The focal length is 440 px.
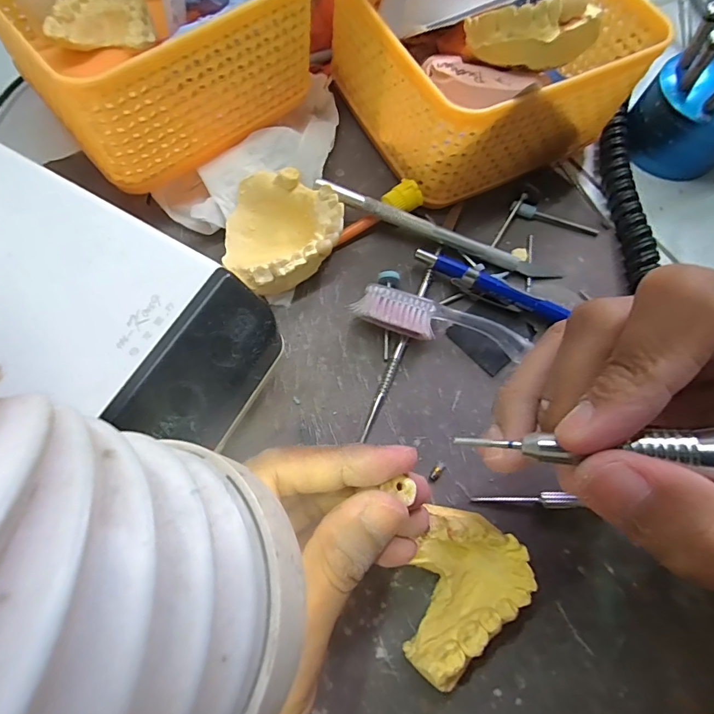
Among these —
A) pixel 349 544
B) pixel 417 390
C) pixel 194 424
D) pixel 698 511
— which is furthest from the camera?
pixel 417 390

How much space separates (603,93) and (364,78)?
12.2 centimetres

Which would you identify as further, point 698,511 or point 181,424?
point 181,424

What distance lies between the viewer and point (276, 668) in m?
0.07

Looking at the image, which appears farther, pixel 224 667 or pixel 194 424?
pixel 194 424

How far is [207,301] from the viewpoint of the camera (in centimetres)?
15.1

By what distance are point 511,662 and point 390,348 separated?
14.3 centimetres

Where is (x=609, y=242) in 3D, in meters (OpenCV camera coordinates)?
(0.138, -0.064, 0.259)

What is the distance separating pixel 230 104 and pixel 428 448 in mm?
196

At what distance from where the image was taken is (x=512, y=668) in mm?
183

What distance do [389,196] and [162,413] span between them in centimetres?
16.6

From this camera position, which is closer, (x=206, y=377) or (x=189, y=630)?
(x=189, y=630)

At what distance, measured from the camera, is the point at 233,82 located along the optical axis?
0.21 meters

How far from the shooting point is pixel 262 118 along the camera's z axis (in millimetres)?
238

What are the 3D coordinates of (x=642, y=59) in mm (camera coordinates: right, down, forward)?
(134, -142, 225)

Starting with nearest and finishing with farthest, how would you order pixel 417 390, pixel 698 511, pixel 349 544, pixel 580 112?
pixel 698 511 < pixel 349 544 < pixel 417 390 < pixel 580 112

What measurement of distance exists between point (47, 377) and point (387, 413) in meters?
0.14

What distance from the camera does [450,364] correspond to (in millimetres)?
225

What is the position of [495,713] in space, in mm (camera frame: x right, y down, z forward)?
(53, 140, 176)

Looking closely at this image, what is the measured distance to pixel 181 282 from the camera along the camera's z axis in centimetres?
15.2

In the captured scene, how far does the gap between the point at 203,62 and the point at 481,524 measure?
22.8 centimetres

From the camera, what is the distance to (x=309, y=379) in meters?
0.21

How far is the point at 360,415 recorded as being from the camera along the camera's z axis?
21.1cm
